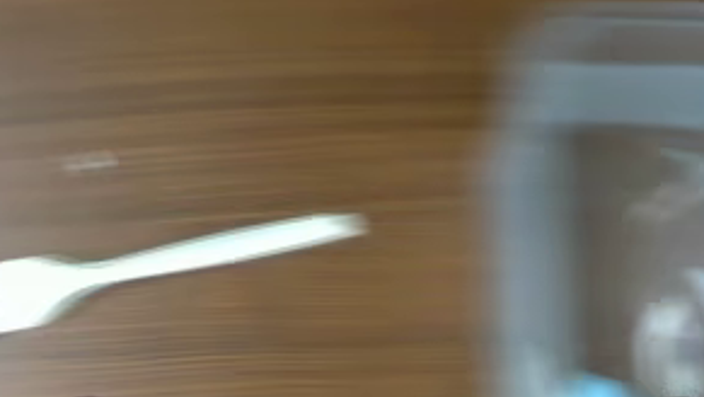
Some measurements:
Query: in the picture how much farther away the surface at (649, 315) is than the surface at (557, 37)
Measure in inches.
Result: 3.0
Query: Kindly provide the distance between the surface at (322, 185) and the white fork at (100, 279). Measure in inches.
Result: 3.7
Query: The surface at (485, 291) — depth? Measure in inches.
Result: 12.5
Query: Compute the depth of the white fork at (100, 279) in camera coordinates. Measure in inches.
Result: 12.2
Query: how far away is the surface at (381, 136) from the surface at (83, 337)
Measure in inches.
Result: 5.5
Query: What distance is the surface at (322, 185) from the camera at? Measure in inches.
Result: 12.8
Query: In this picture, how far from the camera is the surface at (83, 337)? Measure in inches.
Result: 12.1
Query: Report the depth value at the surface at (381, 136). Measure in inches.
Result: 13.0
